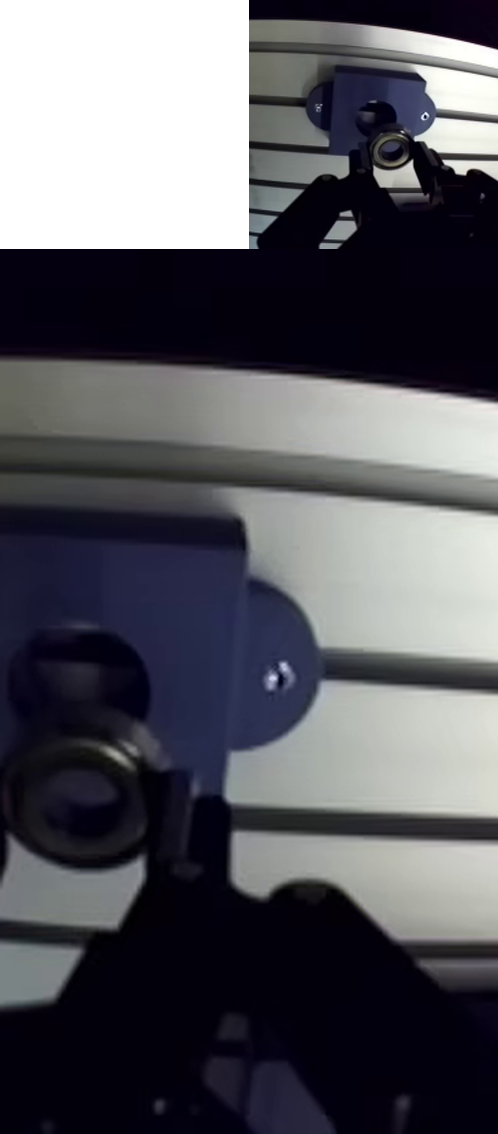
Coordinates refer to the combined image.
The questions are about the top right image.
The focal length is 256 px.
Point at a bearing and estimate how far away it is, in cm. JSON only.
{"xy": [391, 149], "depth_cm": 18.2}
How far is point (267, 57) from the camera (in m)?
0.207
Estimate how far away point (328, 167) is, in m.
0.264
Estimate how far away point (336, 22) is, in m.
0.197
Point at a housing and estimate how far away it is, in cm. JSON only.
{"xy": [353, 93], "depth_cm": 20.1}
